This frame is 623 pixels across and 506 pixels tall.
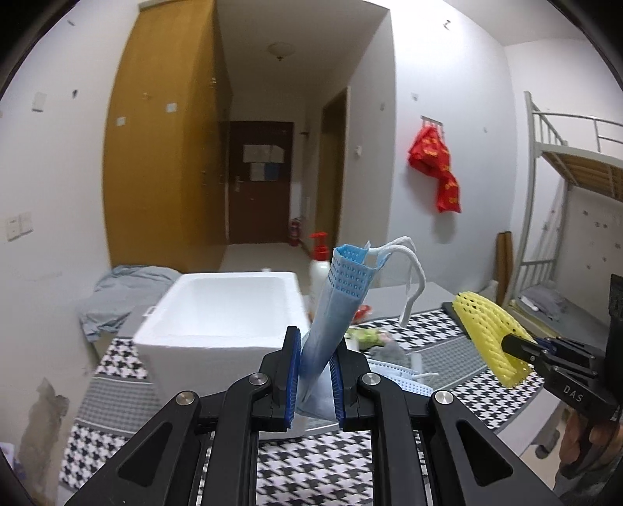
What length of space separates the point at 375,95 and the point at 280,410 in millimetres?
1931

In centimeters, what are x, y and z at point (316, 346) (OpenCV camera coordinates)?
(0.1, 3.1, 9.4)

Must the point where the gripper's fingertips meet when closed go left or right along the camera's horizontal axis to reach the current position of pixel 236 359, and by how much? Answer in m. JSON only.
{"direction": "left", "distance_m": 0.066}

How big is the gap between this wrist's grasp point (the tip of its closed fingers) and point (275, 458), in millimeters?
216

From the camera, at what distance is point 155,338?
0.181 m

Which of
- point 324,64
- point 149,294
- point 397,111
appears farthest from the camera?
point 324,64

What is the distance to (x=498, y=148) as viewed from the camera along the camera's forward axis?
148.3cm

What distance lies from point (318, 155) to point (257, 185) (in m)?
1.283

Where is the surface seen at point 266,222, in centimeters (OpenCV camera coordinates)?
(-76.7, -80.0, 386.5)

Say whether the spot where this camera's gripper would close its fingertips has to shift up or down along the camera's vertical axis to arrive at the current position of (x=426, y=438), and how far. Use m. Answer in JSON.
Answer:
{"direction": "down", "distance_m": 0.020}

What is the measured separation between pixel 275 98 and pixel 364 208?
287.0cm

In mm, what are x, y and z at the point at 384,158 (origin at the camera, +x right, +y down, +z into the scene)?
(475, -745, 1420)

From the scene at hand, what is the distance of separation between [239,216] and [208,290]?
3.660 meters

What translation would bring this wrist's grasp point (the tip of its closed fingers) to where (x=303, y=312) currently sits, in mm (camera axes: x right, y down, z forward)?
(-10, 9, 118)

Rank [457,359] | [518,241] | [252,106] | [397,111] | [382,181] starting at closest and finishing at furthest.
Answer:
[457,359]
[397,111]
[382,181]
[518,241]
[252,106]

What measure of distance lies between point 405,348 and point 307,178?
3.298 metres

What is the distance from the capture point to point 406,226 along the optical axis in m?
1.498

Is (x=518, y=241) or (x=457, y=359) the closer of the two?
(x=457, y=359)

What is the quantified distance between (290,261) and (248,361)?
3023 millimetres

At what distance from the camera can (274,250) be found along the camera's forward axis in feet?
11.924

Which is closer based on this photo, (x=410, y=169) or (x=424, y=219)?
(x=410, y=169)

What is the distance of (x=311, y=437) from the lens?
10.02 inches

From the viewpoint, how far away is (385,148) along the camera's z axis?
4.579 feet

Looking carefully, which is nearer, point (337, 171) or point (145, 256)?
point (145, 256)

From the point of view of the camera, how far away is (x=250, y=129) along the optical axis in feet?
10.621

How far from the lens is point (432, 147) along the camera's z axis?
1229mm

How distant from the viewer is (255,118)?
125.58 inches
